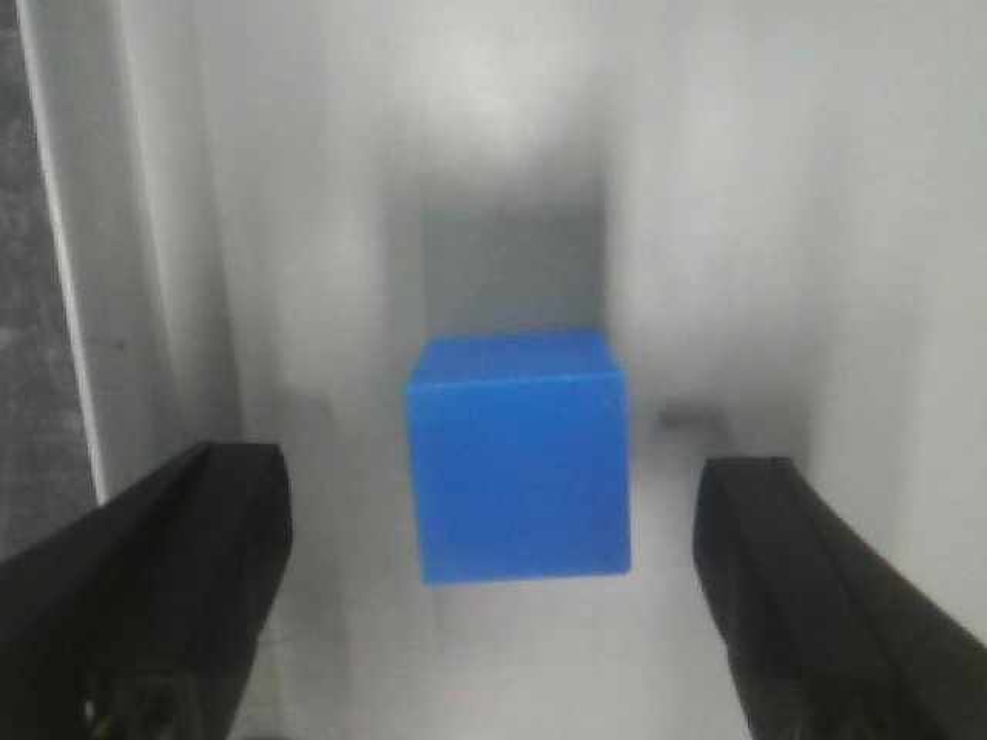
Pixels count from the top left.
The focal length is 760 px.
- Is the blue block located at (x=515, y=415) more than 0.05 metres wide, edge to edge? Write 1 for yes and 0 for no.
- 0
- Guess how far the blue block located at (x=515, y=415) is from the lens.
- 12.6 centimetres
